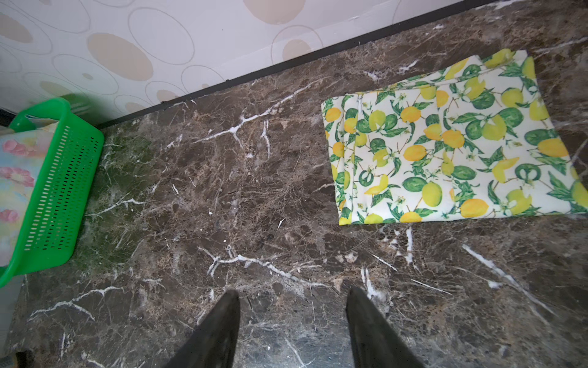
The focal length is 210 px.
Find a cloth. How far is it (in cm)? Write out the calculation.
Position in the image: (446, 146)
Edge pixels: (441, 69), (465, 217)
Apparent span = √((465 - 441)² + (217 - 69)²) = 150 px
Real span ≈ 17.6 cm
Depth = focal length · real span / apparent span = 210 · 17.6 / 150 = 24.6 cm
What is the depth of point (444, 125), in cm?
25.0
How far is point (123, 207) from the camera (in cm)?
44.4
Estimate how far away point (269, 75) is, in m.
0.391
